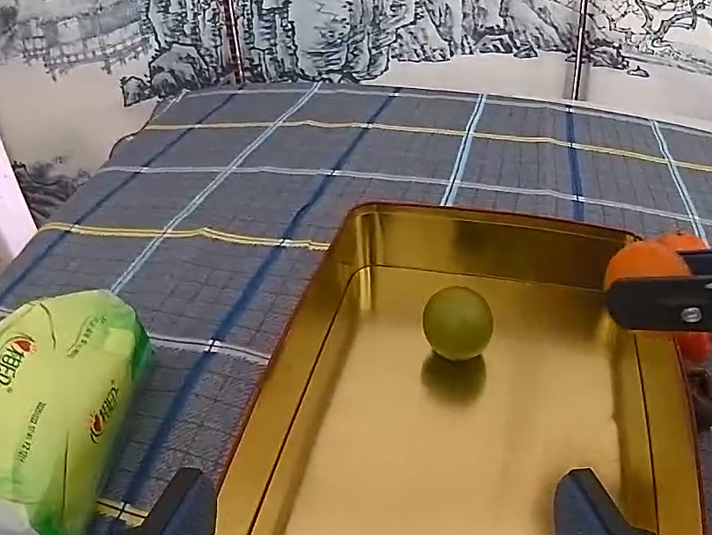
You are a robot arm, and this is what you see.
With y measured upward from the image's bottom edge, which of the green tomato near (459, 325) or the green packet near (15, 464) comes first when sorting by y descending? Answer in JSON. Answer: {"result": "the green tomato"}
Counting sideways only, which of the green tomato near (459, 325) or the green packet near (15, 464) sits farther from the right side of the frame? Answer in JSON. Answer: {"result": "the green packet"}
